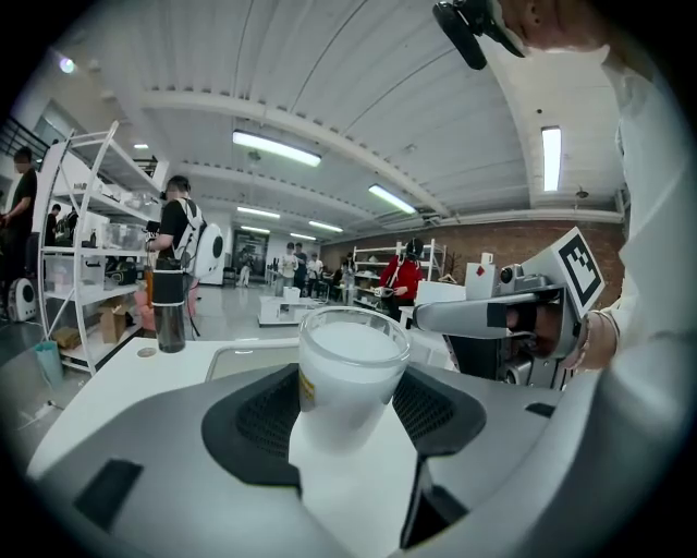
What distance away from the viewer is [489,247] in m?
2.778

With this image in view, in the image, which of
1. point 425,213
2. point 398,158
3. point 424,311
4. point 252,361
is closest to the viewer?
point 424,311

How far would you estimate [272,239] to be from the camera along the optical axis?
18.590 feet

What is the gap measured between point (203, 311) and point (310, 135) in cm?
342.2

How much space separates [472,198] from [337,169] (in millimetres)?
2810

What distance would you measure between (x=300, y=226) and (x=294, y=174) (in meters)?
2.827

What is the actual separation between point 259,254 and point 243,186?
2.799 metres

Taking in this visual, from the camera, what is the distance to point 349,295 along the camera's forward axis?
459.3 centimetres

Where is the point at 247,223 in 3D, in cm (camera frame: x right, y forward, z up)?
(-364.2, 532.5, 201.7)

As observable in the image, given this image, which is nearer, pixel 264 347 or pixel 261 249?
pixel 264 347

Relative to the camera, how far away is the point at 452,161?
6.439ft

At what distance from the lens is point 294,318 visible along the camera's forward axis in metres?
2.710

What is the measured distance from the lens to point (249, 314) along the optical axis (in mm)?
2946

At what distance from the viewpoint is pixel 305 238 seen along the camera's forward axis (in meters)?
5.867

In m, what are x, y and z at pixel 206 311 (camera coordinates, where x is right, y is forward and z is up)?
(-2.700, 2.559, -0.615)

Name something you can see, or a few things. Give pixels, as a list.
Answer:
- cup (345, 359)

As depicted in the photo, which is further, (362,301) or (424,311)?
(362,301)

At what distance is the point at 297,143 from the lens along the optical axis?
205.6 centimetres
